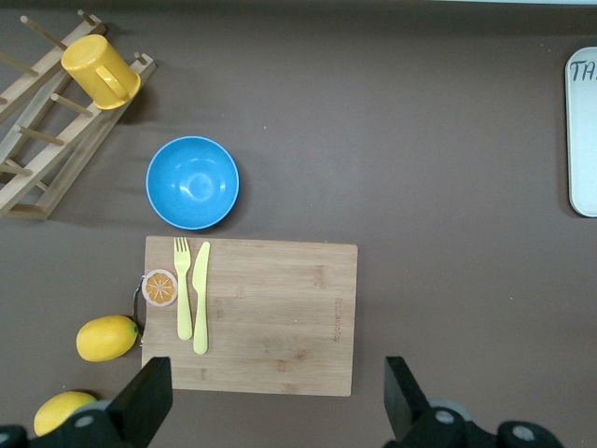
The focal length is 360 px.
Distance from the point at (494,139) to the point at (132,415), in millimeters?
Just about 617 millimeters.

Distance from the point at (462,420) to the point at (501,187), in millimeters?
Just about 556 millimeters.

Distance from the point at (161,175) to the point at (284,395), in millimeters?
Just about 390 millimeters.

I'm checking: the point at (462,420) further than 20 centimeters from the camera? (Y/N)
N

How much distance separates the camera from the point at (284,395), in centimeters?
About 57.2 centimeters.

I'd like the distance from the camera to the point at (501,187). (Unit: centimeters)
Depth: 57.3 centimeters.

